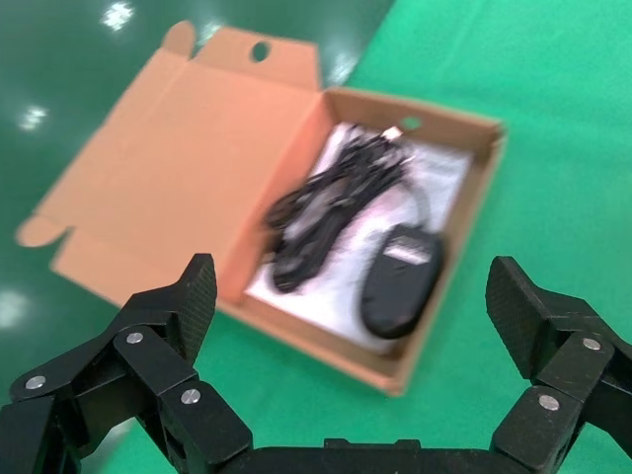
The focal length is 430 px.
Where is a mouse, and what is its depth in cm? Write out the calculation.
Pixel: (406, 266)
Opposite edges: (375, 335), (423, 229)
Size in pixels = √((423 − 375)² + (335 − 229)²) = 116 px
Physical size ≈ 9.6 cm
Distance from the camera = focal length × physical size ÷ size in pixels = 430 × 9.6 ÷ 116 = 35.6 cm
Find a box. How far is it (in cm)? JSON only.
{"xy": [205, 143], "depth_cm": 47.9}
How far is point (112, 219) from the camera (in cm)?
47.8
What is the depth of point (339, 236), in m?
0.400
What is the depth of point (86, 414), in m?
0.097
